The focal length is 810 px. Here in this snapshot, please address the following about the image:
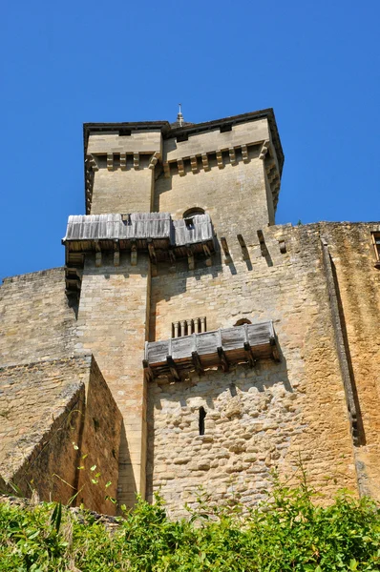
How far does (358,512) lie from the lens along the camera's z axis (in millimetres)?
10312

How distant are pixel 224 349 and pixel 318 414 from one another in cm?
246

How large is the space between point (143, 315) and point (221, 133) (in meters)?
6.79

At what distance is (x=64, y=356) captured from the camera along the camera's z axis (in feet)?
63.0

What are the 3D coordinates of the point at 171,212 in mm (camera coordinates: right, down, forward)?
(-499, -1983, 21656)

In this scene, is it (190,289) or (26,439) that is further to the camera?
(190,289)

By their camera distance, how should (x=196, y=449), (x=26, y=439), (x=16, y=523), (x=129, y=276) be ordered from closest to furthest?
(x=16, y=523), (x=26, y=439), (x=196, y=449), (x=129, y=276)

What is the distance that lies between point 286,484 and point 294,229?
6761 millimetres

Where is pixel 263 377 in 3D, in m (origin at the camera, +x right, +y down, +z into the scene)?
(1.58, 1.97, 17.25)

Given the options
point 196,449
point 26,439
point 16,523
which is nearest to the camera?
point 16,523

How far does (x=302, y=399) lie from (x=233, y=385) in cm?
157

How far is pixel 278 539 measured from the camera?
9.75 meters

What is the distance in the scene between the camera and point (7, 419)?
598 inches

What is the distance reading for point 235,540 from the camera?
9.92 metres

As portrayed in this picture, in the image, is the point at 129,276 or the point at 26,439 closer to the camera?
the point at 26,439

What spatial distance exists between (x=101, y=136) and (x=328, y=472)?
40.1 ft

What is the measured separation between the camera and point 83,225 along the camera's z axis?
2022cm

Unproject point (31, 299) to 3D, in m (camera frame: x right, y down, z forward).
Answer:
(-4.19, 0.37, 21.31)

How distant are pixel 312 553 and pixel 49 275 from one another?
1382 centimetres

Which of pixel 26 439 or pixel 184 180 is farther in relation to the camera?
pixel 184 180

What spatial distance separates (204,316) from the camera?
18859 mm

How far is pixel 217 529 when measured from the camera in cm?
1018

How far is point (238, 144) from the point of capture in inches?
885
